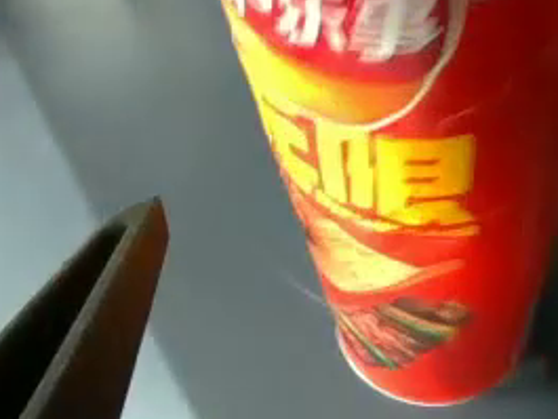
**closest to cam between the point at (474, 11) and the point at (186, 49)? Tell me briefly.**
That's the point at (474, 11).

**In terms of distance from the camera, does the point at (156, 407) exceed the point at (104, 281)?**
yes

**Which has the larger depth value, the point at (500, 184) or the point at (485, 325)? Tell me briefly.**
The point at (485, 325).

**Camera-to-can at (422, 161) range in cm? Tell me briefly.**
Roughly 11.1 centimeters.

